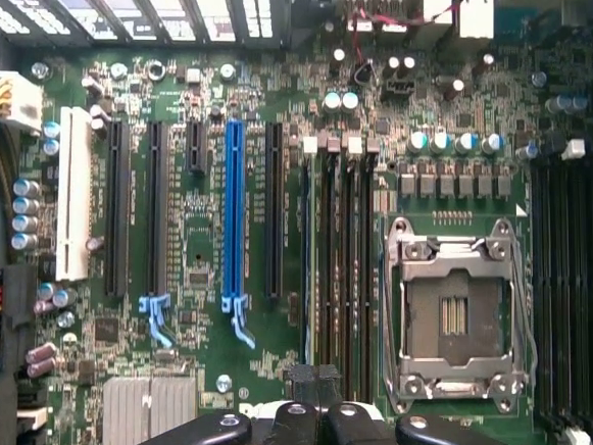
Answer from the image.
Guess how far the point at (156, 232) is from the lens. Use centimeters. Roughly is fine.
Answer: 20 centimeters
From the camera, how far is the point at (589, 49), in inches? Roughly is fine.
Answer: 9 inches
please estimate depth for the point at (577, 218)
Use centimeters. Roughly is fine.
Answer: 22 centimeters
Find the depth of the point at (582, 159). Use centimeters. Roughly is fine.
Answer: 21 centimeters
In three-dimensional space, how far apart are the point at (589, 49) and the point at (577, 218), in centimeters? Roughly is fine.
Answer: 10 centimeters
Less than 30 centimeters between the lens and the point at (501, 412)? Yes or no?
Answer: yes
